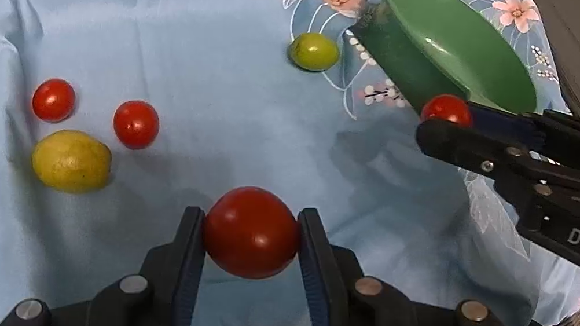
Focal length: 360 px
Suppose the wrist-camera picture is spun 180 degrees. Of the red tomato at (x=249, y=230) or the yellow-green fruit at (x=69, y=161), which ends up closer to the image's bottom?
the yellow-green fruit

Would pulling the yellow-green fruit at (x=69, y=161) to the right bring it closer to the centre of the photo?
yes

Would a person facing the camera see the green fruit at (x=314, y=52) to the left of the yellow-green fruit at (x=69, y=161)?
yes

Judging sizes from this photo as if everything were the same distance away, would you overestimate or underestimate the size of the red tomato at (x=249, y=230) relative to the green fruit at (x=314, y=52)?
overestimate

